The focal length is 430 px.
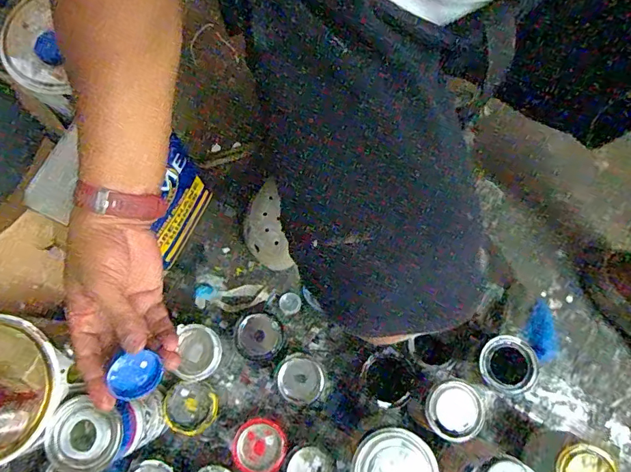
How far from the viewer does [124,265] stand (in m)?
0.387

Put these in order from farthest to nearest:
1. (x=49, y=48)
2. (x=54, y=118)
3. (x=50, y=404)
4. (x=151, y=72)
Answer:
(x=54, y=118)
(x=49, y=48)
(x=50, y=404)
(x=151, y=72)

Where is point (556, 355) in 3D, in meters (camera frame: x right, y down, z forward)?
(0.378, 0.187, 0.678)

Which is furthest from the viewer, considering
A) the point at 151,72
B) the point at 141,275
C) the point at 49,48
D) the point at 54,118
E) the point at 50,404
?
the point at 54,118

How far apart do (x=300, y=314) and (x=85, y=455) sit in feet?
1.124

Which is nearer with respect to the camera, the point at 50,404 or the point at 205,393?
the point at 50,404

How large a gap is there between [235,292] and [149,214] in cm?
33.3

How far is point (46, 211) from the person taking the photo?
0.499 meters

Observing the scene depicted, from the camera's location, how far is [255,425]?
24.11 inches

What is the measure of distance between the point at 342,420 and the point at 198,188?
1.378ft

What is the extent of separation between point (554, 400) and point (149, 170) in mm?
662

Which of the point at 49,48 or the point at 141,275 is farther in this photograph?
the point at 49,48

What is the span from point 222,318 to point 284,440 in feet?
0.687

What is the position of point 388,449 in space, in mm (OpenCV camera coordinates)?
(91, 267, 539)

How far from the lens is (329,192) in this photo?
0.673 metres

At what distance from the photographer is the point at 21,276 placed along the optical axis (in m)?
0.589

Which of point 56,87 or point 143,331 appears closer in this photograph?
point 143,331

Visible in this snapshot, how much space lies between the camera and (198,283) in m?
0.708

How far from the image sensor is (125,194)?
0.378 m

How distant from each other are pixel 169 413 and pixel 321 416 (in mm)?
223

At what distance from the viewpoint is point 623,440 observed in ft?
2.138

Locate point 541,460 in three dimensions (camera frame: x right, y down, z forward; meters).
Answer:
(0.328, 0.327, 0.628)

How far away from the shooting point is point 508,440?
64.7 cm
